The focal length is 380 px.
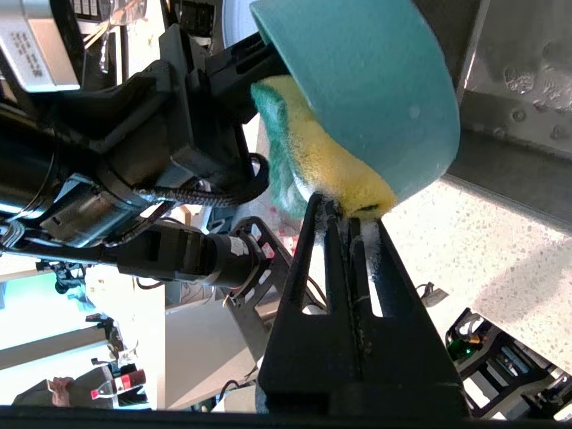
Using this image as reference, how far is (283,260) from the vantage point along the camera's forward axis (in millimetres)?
647

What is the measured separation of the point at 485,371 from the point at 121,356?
166.5 centimetres

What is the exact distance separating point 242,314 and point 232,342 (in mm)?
1611

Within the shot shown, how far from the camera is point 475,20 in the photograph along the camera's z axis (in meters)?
0.492

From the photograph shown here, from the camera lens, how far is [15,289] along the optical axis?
4.699m

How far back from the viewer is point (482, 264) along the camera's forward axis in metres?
0.322

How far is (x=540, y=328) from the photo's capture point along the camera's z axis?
0.286 metres

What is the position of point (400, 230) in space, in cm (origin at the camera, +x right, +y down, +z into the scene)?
(12.0, 1.7, 39.7)

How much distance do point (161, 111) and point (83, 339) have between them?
214.90 inches

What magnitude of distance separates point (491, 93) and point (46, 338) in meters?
5.532

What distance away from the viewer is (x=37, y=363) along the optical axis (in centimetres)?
447.8

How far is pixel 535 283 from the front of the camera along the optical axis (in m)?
0.285

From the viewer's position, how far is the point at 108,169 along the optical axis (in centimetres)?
25.6

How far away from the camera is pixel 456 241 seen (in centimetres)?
34.0

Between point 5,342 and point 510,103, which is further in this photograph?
point 5,342

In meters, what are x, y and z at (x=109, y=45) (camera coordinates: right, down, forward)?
(-0.543, -0.521, 1.201)

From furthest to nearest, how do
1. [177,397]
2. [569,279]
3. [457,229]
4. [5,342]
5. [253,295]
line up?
[5,342]
[177,397]
[253,295]
[457,229]
[569,279]

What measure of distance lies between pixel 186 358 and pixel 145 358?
259 millimetres

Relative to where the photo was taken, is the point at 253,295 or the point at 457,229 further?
the point at 253,295

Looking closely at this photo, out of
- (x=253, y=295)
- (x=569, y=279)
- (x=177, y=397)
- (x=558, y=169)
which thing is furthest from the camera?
(x=177, y=397)

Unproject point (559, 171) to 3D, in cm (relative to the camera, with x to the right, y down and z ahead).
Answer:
(32.2, -5.1, 43.1)

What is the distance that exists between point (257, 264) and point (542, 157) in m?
0.449

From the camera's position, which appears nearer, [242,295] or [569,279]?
[569,279]
